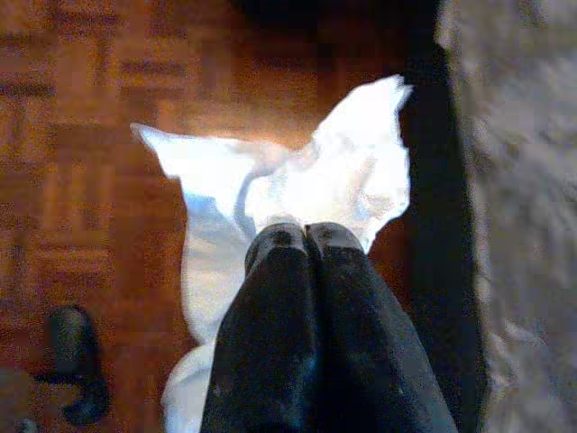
Q: Report the depth value at the surface at x=77, y=174. A rough figure will do.
A: 0.65 metres
Q: How far apart, point to point, are the surface at x=20, y=311 and the surface at x=217, y=78? A rough figure will do.
A: 0.55 metres
Q: Which object has the greater depth, the surface at x=524, y=164 or the surface at x=20, y=311?
A: The surface at x=20, y=311
